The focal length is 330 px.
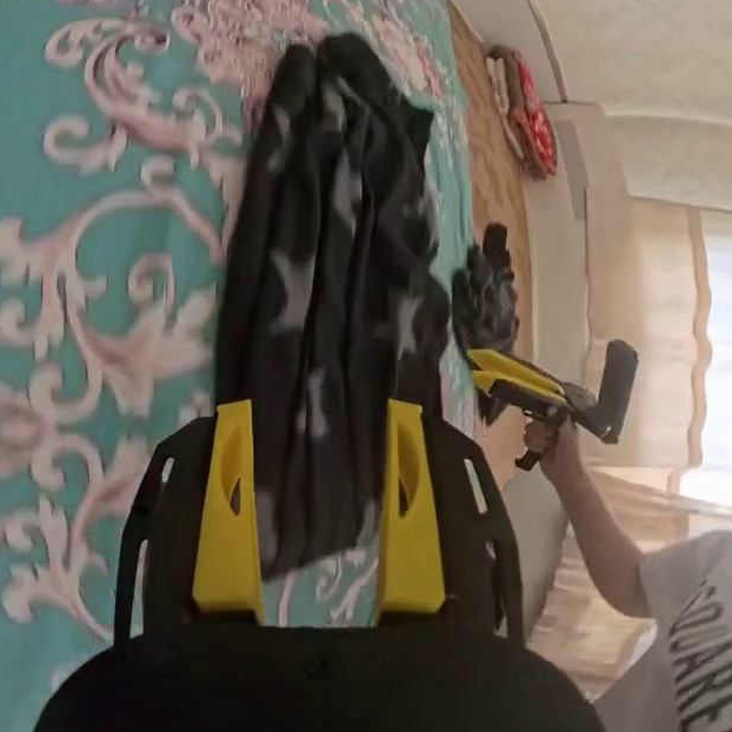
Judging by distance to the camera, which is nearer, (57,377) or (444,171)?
(57,377)

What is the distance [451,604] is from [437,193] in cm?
44.0

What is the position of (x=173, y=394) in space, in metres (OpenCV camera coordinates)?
(-0.082, 0.011, 0.126)

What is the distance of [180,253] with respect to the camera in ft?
0.429

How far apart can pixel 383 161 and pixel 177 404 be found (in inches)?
8.49

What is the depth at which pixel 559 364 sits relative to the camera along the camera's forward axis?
1.244m

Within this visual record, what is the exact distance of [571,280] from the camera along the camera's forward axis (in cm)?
122.5

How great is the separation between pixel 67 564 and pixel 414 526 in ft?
0.429

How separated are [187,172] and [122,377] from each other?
0.332 feet

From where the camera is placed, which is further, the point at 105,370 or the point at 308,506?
the point at 308,506

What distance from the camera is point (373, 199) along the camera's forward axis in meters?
0.215

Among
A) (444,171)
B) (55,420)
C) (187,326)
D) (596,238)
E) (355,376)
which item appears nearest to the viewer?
(55,420)

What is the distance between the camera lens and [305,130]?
0.570ft

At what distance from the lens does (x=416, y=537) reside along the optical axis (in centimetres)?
7.1

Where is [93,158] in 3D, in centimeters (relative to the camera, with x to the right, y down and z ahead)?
(-10.9, -9.3, 9.5)

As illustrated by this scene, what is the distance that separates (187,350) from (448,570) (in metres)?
0.131

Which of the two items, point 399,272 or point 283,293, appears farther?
point 399,272

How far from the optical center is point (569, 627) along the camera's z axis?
1.082 meters

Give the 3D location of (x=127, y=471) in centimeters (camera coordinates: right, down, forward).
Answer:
(-9.5, 4.0, 10.6)

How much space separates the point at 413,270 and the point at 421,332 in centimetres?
5.1

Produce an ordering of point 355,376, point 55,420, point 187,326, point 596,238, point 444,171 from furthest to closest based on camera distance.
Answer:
1. point 596,238
2. point 444,171
3. point 355,376
4. point 187,326
5. point 55,420

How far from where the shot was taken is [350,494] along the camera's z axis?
20.9cm

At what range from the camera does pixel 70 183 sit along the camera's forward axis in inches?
3.49
